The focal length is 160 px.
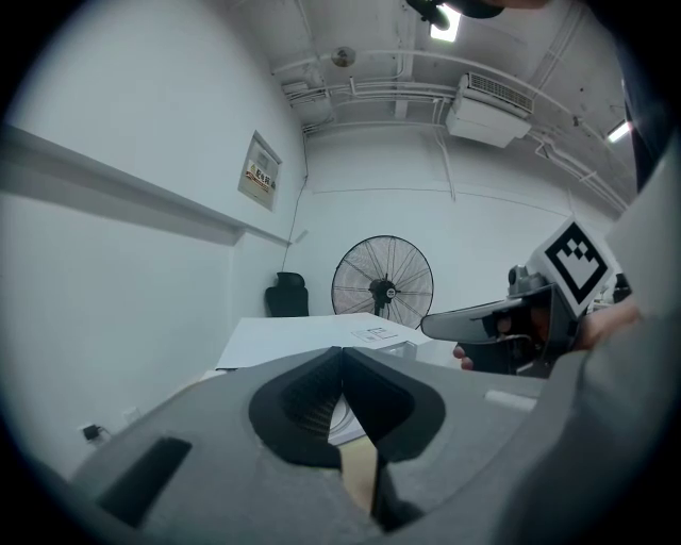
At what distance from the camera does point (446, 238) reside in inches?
60.14

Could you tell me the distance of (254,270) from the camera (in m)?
1.237

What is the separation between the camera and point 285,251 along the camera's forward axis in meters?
1.664

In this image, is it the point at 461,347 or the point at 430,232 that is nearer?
the point at 461,347

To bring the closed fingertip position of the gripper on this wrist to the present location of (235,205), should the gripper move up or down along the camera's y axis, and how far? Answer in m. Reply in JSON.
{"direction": "up", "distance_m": 0.473}

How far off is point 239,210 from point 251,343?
39.68 inches

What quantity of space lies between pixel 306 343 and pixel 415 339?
0.779 feet

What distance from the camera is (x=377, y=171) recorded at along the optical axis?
1.684m

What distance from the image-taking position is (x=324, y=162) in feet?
5.887

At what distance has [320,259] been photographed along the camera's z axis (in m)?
1.736

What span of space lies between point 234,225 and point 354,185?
1.333 m

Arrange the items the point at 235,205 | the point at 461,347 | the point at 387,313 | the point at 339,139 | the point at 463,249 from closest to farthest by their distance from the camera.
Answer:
the point at 461,347 → the point at 235,205 → the point at 387,313 → the point at 463,249 → the point at 339,139

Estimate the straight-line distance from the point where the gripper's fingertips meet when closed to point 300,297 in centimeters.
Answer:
156.1

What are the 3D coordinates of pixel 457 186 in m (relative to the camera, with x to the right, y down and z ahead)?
(1.369, -0.978, 1.520)

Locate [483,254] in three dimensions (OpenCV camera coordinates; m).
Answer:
(1.598, -0.169, 1.442)

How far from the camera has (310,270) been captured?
1.746 metres

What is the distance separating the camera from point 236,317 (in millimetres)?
1062

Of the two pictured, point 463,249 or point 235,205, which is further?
point 463,249

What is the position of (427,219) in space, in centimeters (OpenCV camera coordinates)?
(93.7, -54.3, 157.2)

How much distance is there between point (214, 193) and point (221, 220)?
0.772ft

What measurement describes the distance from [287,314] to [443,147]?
8.483 feet

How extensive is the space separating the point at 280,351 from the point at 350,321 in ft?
0.832

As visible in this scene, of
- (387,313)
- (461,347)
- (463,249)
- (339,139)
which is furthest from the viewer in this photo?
(339,139)

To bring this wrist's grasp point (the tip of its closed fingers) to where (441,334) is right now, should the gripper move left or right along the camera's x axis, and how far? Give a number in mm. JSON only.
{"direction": "right", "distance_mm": 93}

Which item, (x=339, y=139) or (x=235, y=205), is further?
(x=339, y=139)

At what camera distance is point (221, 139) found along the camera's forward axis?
67.5 cm

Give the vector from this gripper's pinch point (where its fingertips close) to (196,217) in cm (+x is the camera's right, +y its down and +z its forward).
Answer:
(-86.7, -36.7, 63.8)
